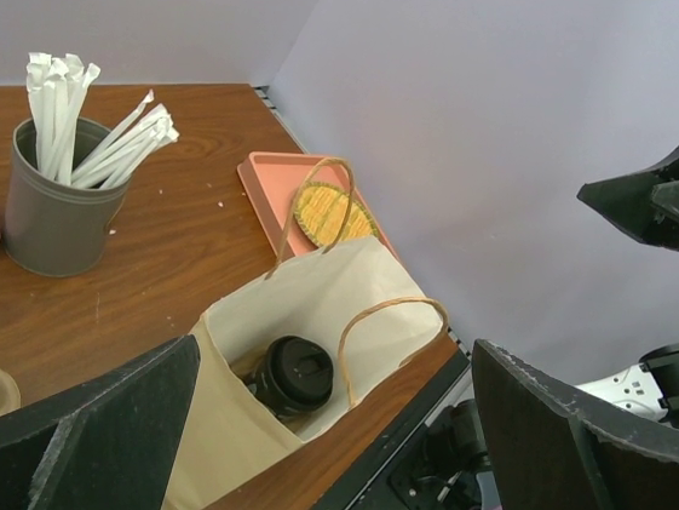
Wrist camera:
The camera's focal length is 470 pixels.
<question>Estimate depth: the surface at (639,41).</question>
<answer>About 25.6 inches from the camera.</answer>
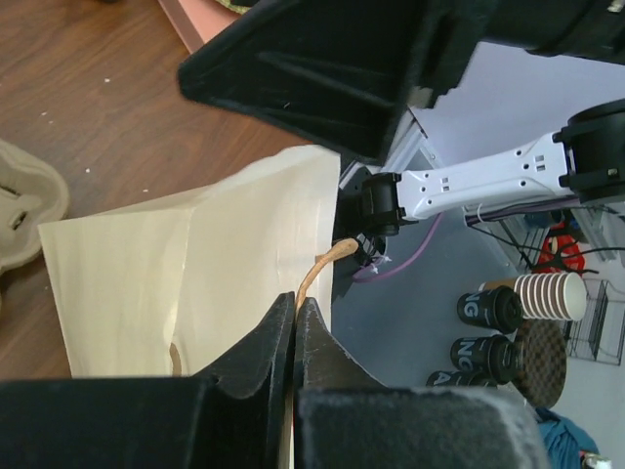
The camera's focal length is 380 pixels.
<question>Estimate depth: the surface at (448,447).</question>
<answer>About 1.2 inches from the camera.</answer>
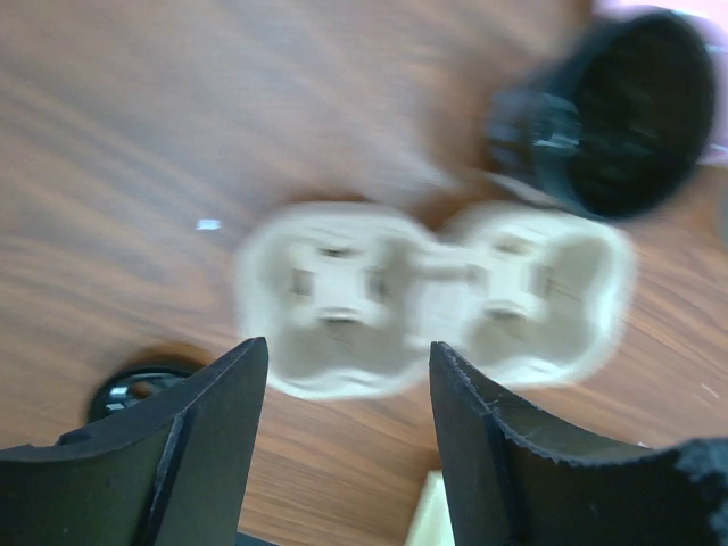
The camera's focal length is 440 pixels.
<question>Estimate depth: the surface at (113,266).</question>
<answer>About 11.0 inches from the camera.</answer>
